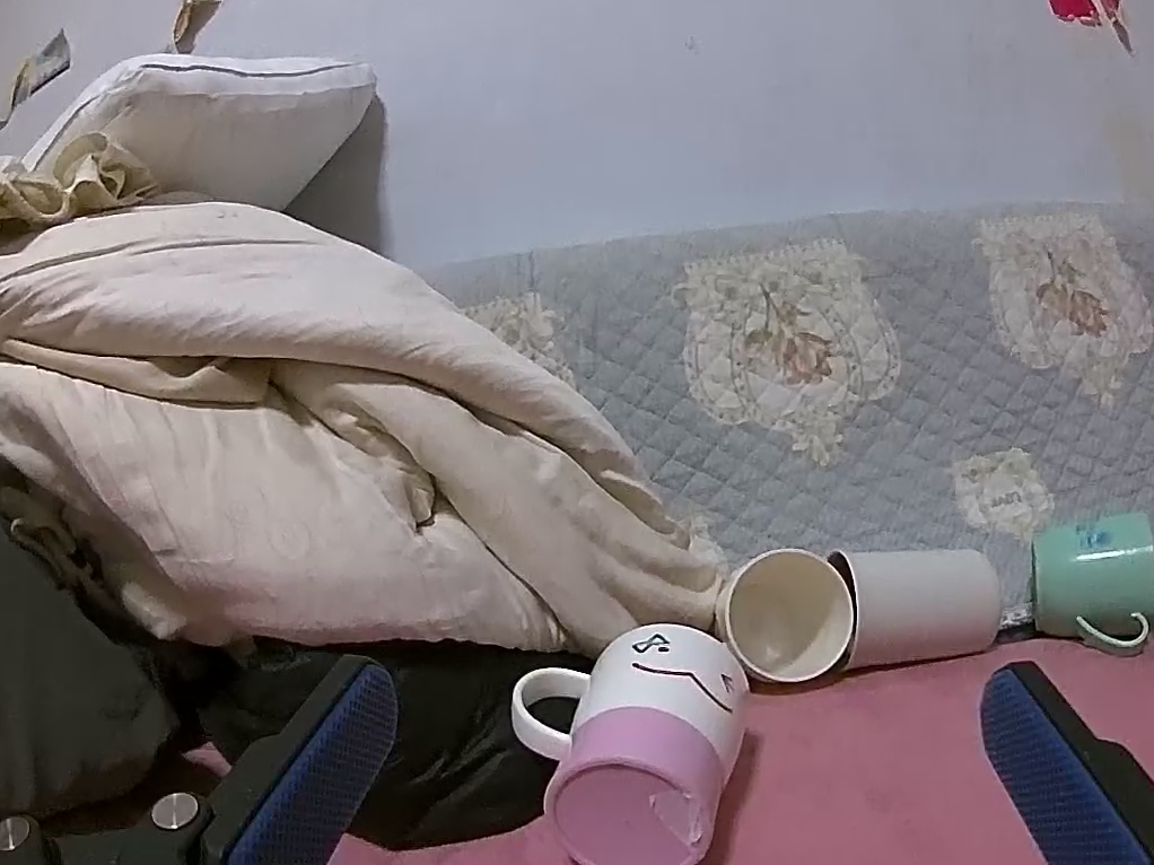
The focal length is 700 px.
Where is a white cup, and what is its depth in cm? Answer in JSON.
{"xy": [784, 606], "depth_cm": 42.4}
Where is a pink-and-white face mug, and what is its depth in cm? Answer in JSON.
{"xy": [652, 744], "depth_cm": 23.9}
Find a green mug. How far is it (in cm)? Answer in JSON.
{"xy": [1091, 571], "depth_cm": 41.2}
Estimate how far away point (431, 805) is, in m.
0.275
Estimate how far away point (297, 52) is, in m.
0.666
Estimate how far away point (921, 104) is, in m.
0.669
